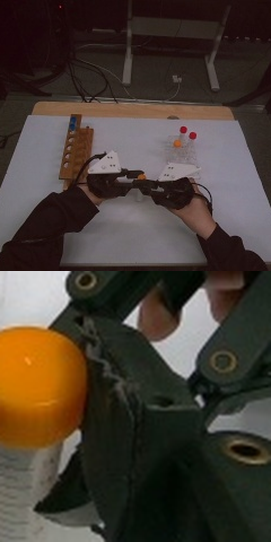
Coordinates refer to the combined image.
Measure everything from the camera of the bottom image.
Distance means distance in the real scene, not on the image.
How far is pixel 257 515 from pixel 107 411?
29mm

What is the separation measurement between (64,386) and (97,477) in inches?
0.63

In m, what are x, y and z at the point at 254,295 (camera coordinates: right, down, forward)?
(0.023, -0.023, 0.122)

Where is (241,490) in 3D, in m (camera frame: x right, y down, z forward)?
(0.011, 0.009, 0.071)

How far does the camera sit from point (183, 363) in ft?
1.117

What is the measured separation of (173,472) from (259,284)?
5.7cm

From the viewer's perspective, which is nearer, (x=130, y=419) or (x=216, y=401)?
(x=130, y=419)

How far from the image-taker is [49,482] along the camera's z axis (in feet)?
0.369

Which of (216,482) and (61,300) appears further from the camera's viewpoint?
(61,300)

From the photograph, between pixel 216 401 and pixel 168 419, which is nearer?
pixel 168 419

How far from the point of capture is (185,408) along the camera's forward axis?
0.078 m

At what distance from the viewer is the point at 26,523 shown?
13.6 centimetres

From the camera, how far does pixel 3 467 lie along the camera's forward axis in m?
0.102

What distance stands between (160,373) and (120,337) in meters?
0.014

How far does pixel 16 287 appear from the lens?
14.02 inches

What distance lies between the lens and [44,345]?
0.100 metres

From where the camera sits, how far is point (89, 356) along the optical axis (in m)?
0.096

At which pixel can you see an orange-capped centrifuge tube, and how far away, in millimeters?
(21,462), 102 millimeters
